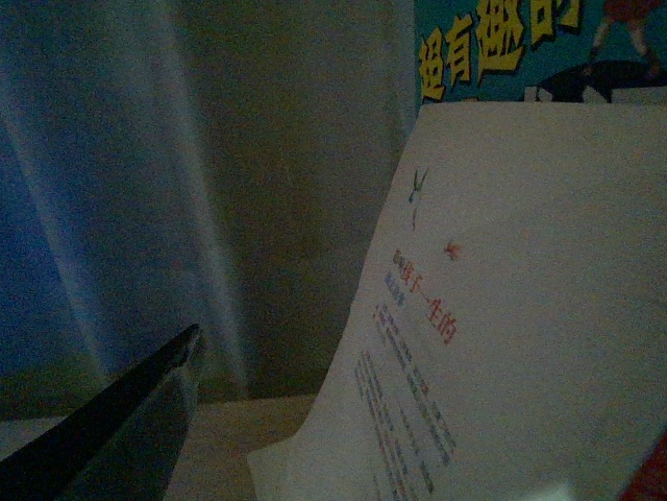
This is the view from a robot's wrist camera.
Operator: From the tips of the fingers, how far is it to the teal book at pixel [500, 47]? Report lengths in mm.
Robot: Around 91 millimeters to the teal book at pixel [500, 47].
